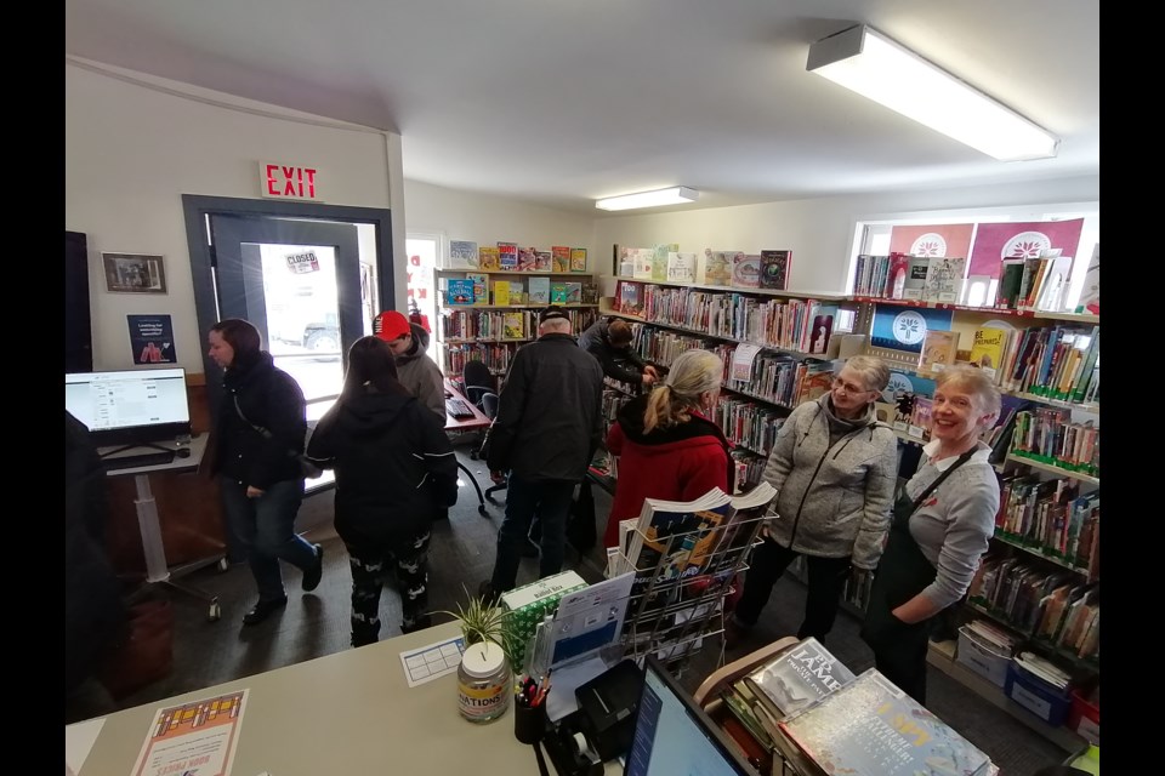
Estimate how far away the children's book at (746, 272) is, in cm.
336.7
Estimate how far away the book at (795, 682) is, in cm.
96.7
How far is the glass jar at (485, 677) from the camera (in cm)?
106.1
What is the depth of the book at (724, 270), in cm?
364.5
